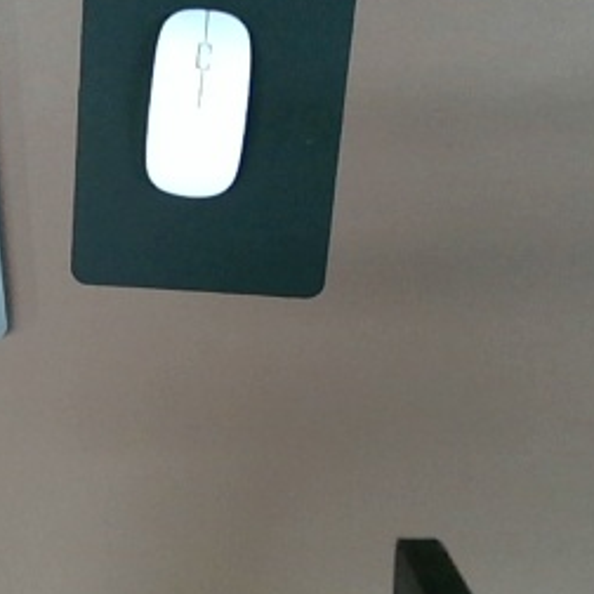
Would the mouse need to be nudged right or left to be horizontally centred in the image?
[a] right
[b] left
[a] right
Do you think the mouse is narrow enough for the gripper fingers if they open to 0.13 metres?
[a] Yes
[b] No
[a] Yes
